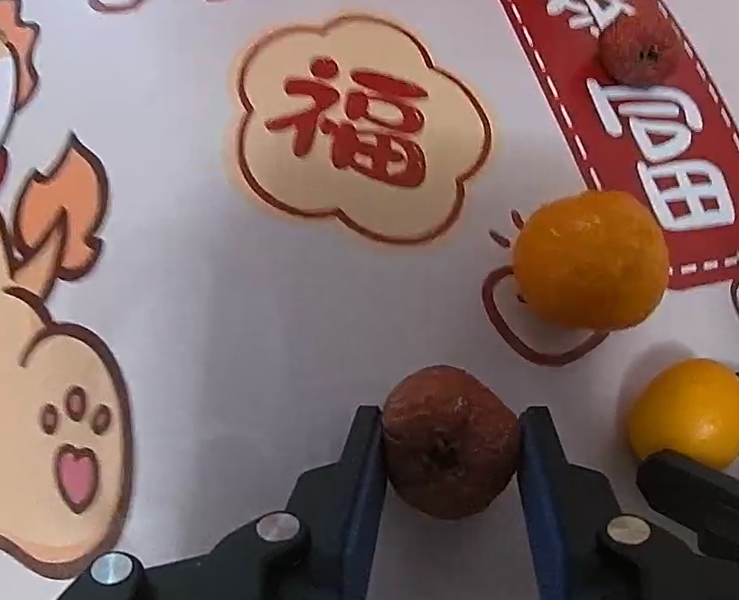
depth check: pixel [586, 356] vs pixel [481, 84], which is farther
pixel [481, 84]
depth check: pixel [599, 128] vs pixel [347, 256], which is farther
pixel [599, 128]
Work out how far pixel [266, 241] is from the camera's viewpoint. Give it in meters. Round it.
0.15
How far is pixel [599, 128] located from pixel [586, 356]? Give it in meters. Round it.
0.09
